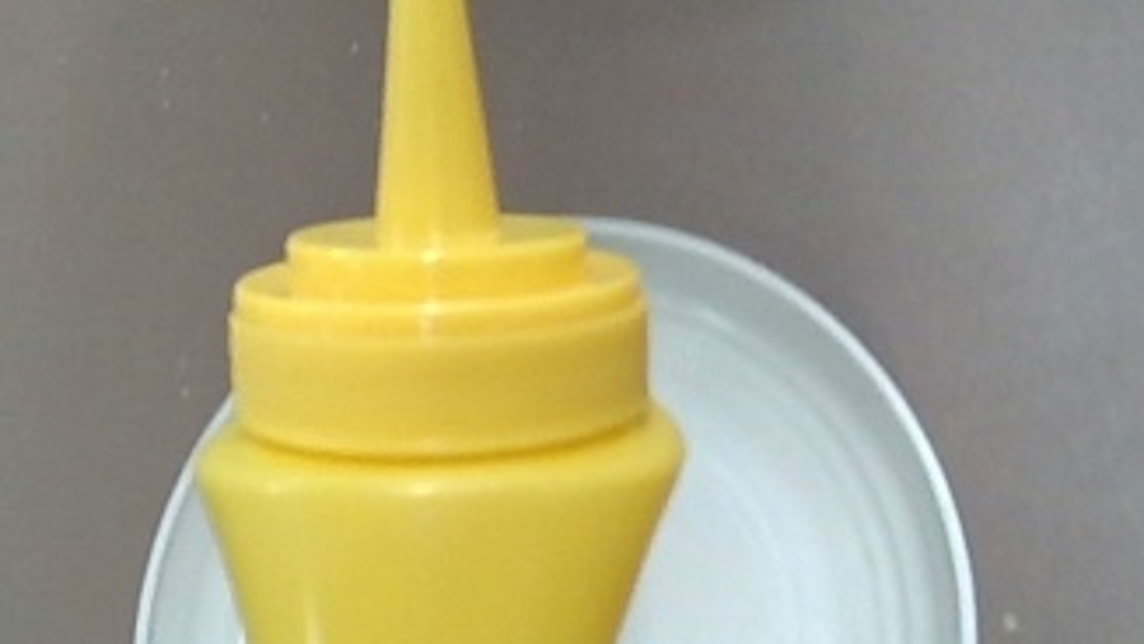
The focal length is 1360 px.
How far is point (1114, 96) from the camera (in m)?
0.338
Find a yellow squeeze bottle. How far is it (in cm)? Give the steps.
Position in the image: (442, 467)
Endpoints: (201, 480), (631, 592)
Size in pixels = √((631 − 201)² + (592 − 480)²) = 444 px
Actual size ≈ 3.6 cm
Depth = focal length × actual size ÷ size in pixels = 1360 × 3.6 ÷ 444 = 11.0 cm
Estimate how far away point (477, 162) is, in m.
0.113
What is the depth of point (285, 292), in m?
0.109
